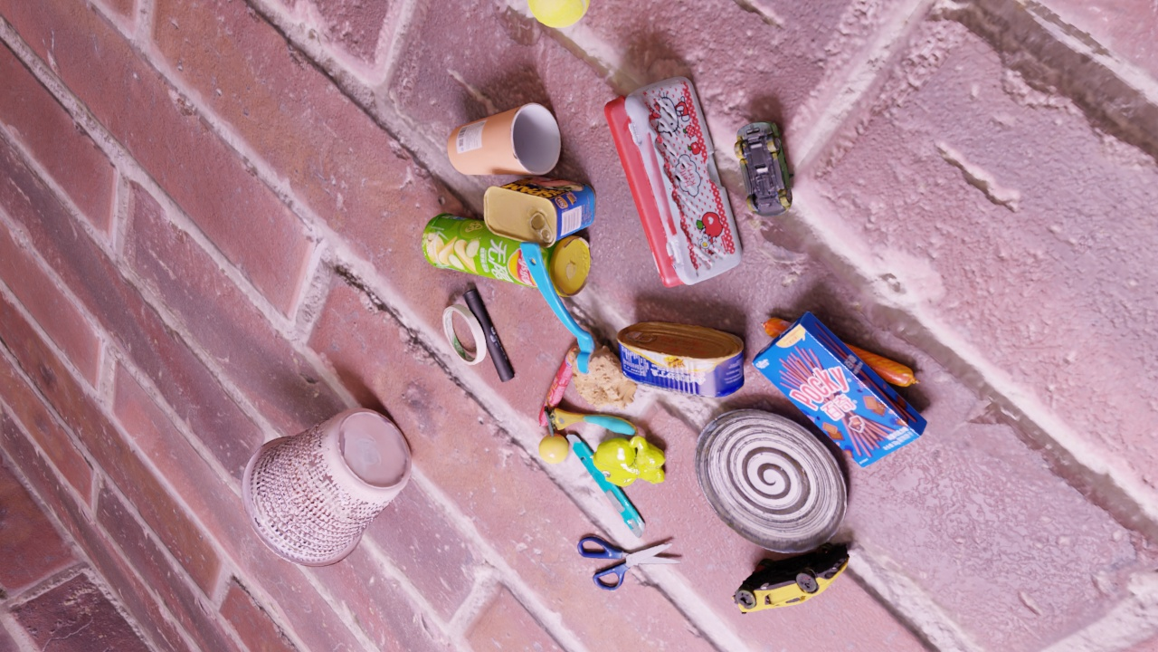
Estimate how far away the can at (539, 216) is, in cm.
94.3
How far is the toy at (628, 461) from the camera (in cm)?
103.4
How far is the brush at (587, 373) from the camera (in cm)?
95.2
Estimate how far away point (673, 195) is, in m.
0.80
